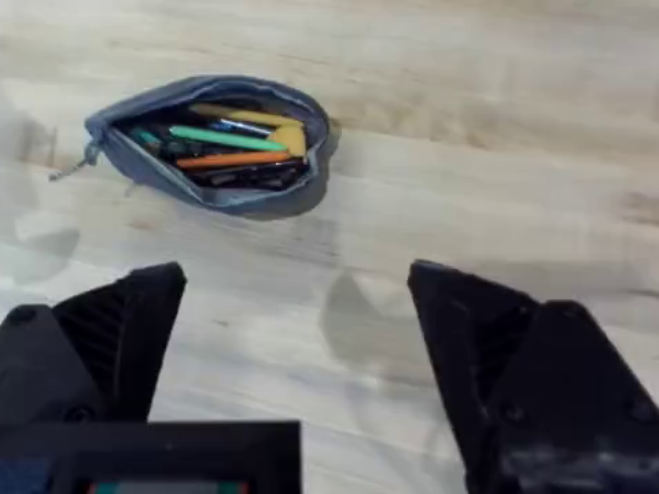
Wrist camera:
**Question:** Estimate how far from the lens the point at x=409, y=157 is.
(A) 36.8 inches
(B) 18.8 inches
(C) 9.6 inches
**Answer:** B

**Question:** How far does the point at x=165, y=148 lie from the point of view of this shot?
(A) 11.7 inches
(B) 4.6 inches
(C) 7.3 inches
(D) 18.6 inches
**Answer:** D

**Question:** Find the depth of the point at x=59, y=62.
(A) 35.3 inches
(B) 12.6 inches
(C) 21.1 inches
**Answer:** C

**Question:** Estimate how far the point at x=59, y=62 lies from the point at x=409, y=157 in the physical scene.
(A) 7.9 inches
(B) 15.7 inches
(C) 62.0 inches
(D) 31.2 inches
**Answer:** B

